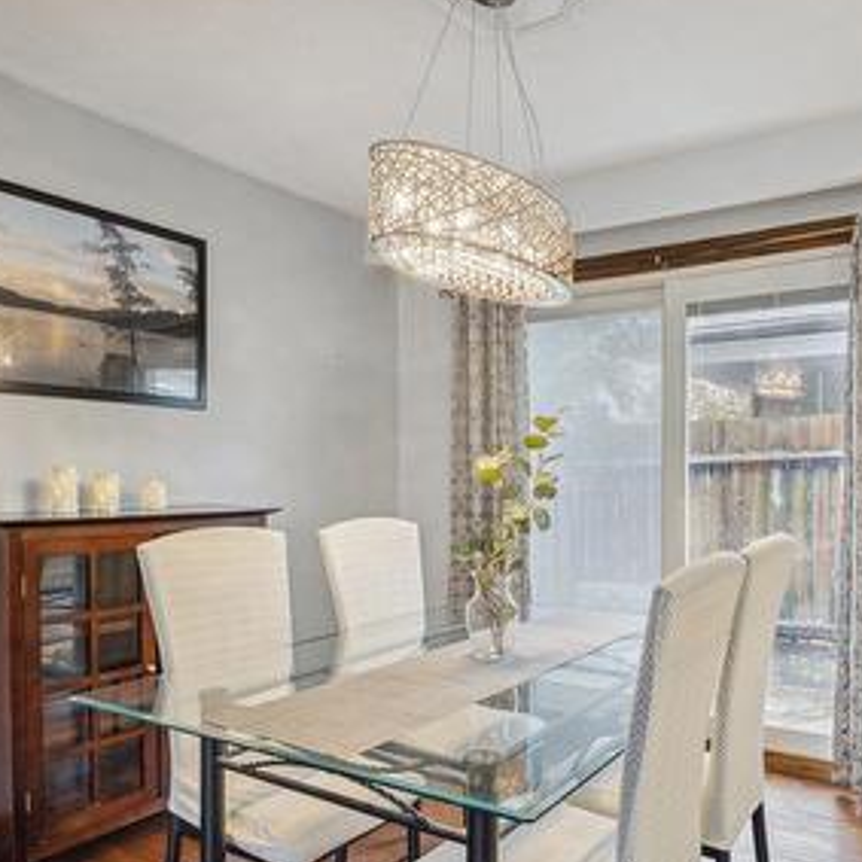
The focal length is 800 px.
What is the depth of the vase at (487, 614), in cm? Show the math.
Endpoints: (510, 574), (489, 658)
Real size: about 24.0 cm
Size in the image = sqrt((510 - 489)^2 + (658 - 574)^2) = 87 px
Distance from the camera = focal length * real size / size in the image = 800 * 24.0 / 87 = 220.7 cm
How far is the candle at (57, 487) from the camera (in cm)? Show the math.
Endpoints: (59, 466), (59, 515)
Real size: about 16.5 cm
Size in the image = 515 - 466 = 49 px
Distance from the camera = focal length * real size / size in the image = 800 * 16.5 / 49 = 269.4 cm
